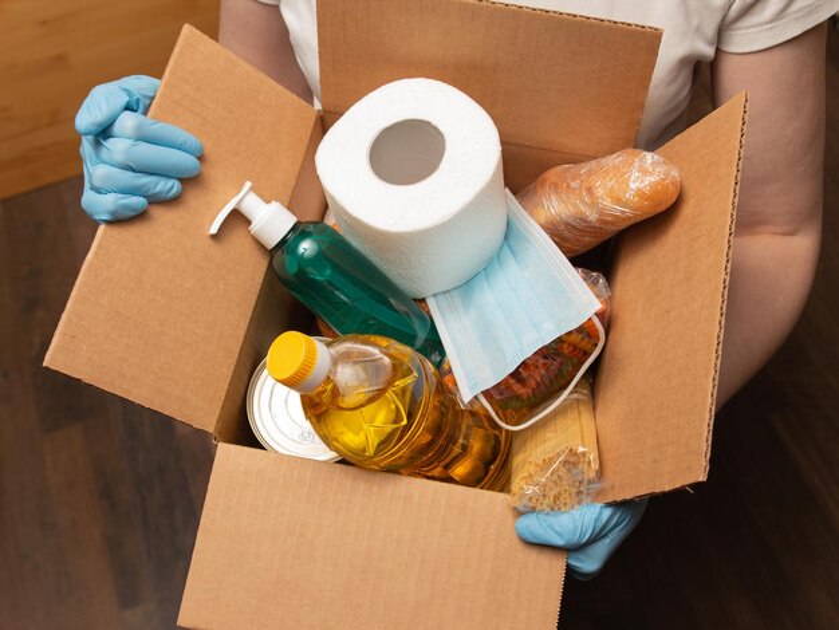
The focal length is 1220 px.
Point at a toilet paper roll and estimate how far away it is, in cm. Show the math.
Position in the image: (417, 184)
Opposite edges: (382, 87), (455, 286)
Size in pixels = sqrt((455 - 382)^2 + (286 - 87)^2) = 212 px
True size ≈ 12.5 cm
Depth = focal length * true size / size in pixels = 1220 * 12.5 / 212 = 71.9 cm
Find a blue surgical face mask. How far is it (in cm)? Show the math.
Position in the image: (511, 306)
Opposite edges: (455, 375), (556, 247)
Size in pixels = sqrt((556 - 455)^2 + (375 - 247)^2) = 163 px
True size ≈ 10.2 cm
Depth = focal length * true size / size in pixels = 1220 * 10.2 / 163 = 76.3 cm
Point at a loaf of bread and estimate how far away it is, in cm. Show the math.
Position in the image: (599, 197)
Opposite edges: (531, 216), (677, 174)
Size in pixels = sqrt((677 - 531)^2 + (216 - 174)^2) = 152 px
True size ≈ 9.4 cm
Depth = focal length * true size / size in pixels = 1220 * 9.4 / 152 = 75.4 cm
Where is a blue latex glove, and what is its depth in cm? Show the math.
Position in the image: (130, 150)
Opposite edges: (122, 79), (138, 213)
Size in pixels = sqrt((138 - 122)^2 + (213 - 79)^2) = 135 px
True size ≈ 8.4 cm
Depth = focal length * true size / size in pixels = 1220 * 8.4 / 135 = 75.9 cm
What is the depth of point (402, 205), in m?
0.702
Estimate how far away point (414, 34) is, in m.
0.761
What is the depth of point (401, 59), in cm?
77.7
